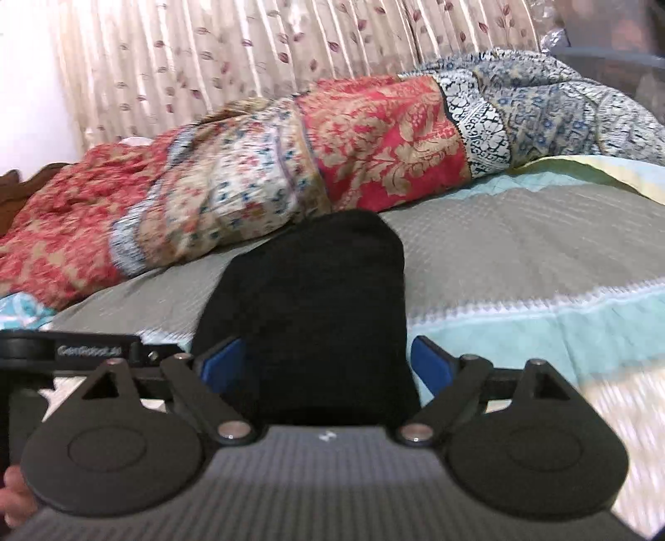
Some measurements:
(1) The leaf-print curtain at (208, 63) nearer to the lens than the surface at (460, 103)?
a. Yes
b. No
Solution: b
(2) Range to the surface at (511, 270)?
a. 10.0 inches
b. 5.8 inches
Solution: a
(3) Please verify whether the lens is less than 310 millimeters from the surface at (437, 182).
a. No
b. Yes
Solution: a
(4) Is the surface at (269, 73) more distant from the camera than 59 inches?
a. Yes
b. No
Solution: b
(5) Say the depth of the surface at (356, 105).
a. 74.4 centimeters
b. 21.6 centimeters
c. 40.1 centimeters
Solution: c
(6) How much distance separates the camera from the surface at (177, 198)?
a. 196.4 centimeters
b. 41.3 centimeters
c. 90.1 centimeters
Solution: b
